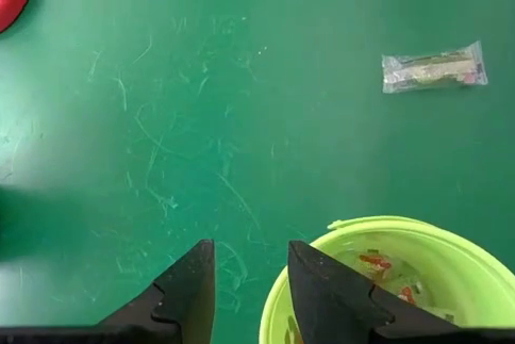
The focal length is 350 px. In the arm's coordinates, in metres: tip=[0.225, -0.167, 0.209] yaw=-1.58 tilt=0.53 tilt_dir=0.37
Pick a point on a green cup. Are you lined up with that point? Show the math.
Green cup: at (474, 267)
Spot straight below the gripper: (283, 246)
Offset right in the image ≈ 0.109 m
Offset up in the image ≈ -0.011 m
Image right, in the arm's axes = (cos(yaw), sin(yaw)) = (cos(-1.58), sin(-1.58)) = (-0.009, -1.000)
Image up, in the arm's axes = (-sin(yaw), cos(yaw)) = (1.000, -0.009)
Move = offset right × image right + offset up × image up = 0.109 × (-0.009, -1.000) + (-0.011) × (1.000, -0.009) = (-0.012, -0.109) m
Target = tip + move = (0.225, -0.167) + (-0.012, -0.109) = (0.213, -0.276) m
Length of the move = √((-0.012)² + (-0.109)²) = 0.110 m
Lined up (within 0.02 m)? 0.110 ≥ 0.02, so no
